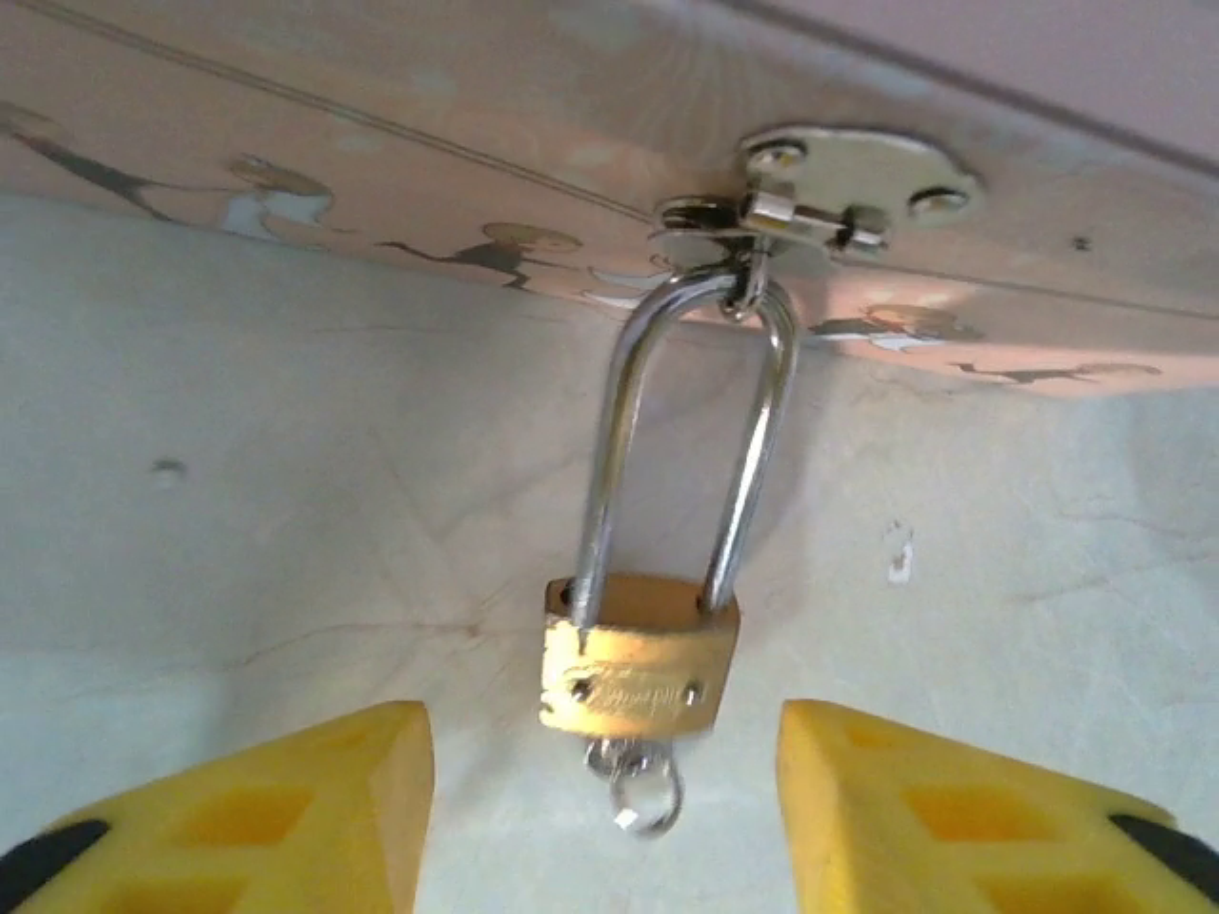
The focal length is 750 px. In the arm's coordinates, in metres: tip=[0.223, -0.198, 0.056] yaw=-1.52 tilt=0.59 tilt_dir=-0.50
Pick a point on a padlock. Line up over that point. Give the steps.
Padlock: pixel (635, 671)
Spot straight below the gripper: (545, 688)
Error right in the picture ≈ 0.013 m
Error up in the picture ≈ 0.002 m
Picture right, in the arm's axes = (cos(yaw), sin(yaw)) = (cos(-1.52), sin(-1.52)) = (0.051, -0.999)
Picture up, in the arm's axes = (-sin(yaw), cos(yaw)) = (0.999, 0.051)
Move = error right × picture right + error up × picture up = 0.013 × (0.051, -0.999) + 0.002 × (0.999, 0.051) = (0.003, -0.013) m
Goal = tip + move = (0.223, -0.198) + (0.003, -0.013) = (0.226, -0.211) m
Distance to move = √(0.003² + (-0.013)²) = 0.013 m
Lined up before moving (within 0.02 m)? 0.013 < 0.02, so yes
